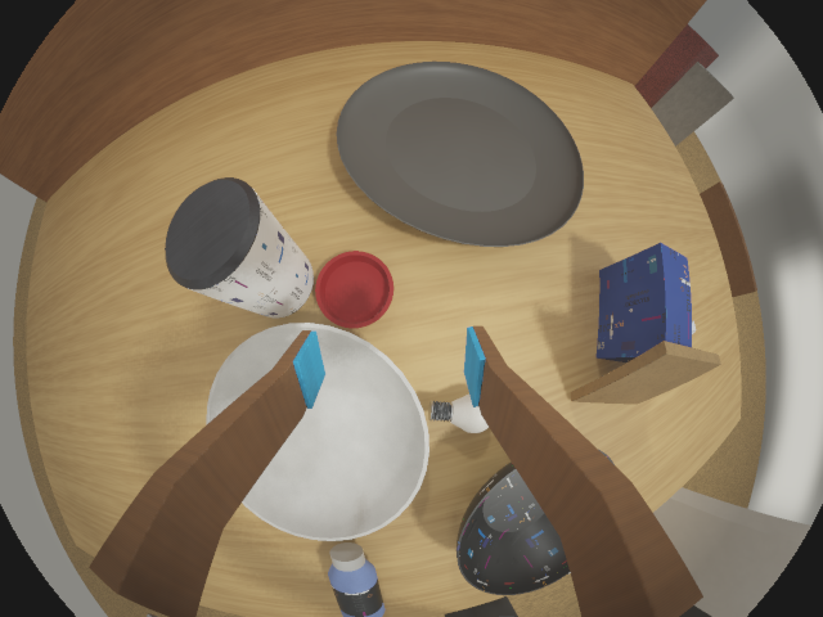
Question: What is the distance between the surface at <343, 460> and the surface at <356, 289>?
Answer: 0.148 m.

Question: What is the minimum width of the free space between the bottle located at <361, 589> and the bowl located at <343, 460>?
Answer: 0.030 m.

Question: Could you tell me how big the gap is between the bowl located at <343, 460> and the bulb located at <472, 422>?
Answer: 0.013 m.

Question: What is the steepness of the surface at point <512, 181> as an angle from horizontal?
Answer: 0 degrees.

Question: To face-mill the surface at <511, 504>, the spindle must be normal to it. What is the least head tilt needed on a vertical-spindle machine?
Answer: 0 degrees.

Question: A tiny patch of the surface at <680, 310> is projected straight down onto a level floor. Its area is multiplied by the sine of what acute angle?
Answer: 90 degrees.

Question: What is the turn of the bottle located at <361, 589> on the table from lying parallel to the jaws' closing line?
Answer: 86 degrees.

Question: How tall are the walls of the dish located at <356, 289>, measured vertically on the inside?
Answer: 0.010 m.

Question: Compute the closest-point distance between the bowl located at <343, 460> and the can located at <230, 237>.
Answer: 0.013 m.

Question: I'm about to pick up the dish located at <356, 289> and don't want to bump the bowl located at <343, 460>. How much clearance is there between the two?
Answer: 0.017 m.

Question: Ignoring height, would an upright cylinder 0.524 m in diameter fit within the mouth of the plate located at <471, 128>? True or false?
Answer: False.

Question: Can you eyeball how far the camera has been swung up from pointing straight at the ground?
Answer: 10 degrees.

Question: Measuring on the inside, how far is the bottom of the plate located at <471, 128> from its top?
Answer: 0.029 m.

